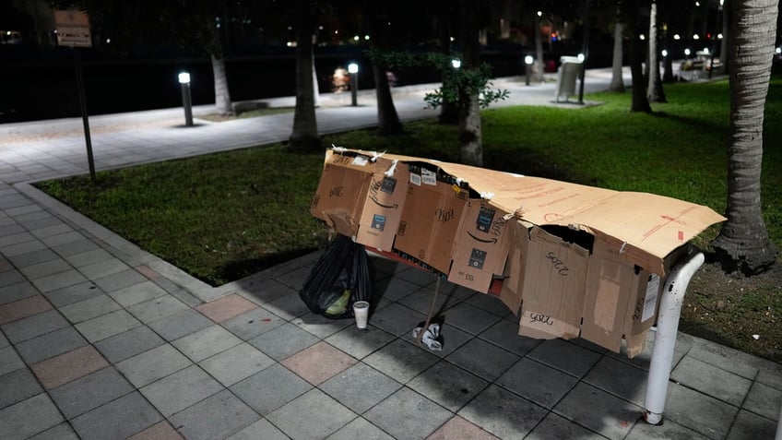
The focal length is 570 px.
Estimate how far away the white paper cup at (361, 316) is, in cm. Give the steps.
Endpoints: (361, 300), (359, 329)
Physical size ≈ 25.2 cm
Size in pixels = √((361 - 359)² + (329 - 300)²) = 29 px
Distance from the camera = focal length × physical size / size in pixels = 570 × 25.2 / 29 = 495.3 cm
